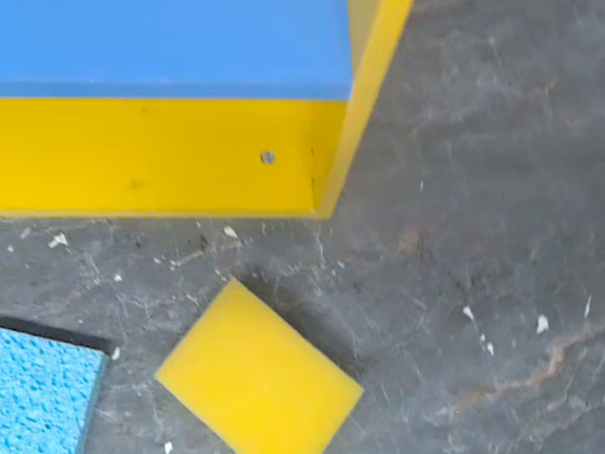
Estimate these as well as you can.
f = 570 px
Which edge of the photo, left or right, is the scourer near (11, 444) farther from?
right
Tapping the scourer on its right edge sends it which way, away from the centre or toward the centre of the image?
away from the centre
